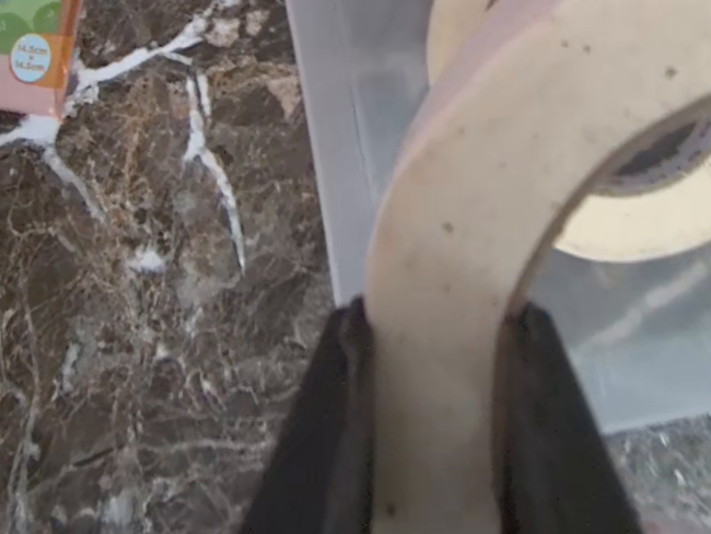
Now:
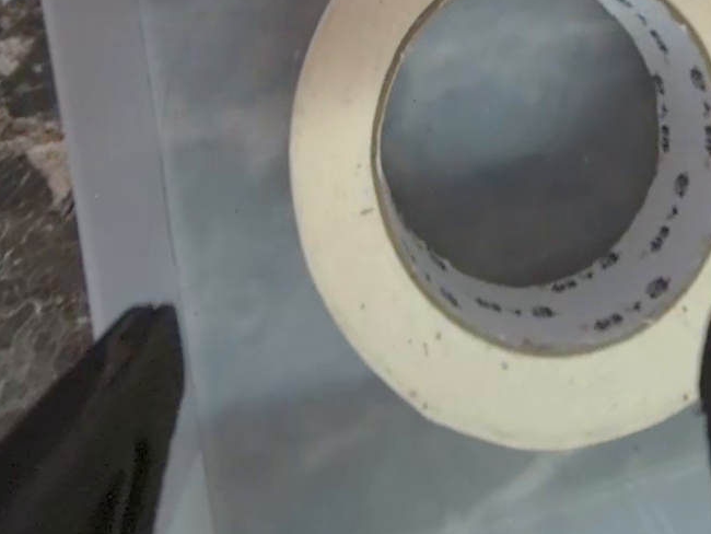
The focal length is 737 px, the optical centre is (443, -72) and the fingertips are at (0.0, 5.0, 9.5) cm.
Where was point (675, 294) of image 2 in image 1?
[704, 156]
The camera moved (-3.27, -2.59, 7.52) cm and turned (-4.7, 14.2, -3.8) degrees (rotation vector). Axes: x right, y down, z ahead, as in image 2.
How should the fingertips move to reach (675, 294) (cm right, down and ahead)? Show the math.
In image 1: (704, 156)
Lens distortion: small
Corrected for the turn = (704, 156) rotated by (4.7, -14.2, 3.8) degrees = (496, 91)
Parallax in y = 91 − 294 = -203 px
Pixels from centre = 91 − (-72) = 163 px
Depth = (focal length × move down − pixels from centre × move ahead) / parallax = (737 × (-2.59) − 163 × 7.52) / (-203) = (-1908.83 − 1225.76) / (-203) = -3134.59 / (-203) = 15.4 cm
Right of the camera ≈ 4.9 cm
Down from the camera ≈ 7.2 cm
From the fingertips = (right, down, depth) − fingertips = (4.9, 7.2, 15.4) − (0.0, 5.0, 9.5) = (4.9, 2.2, 5.9) cm
Would closing now pinch that exact spot? no
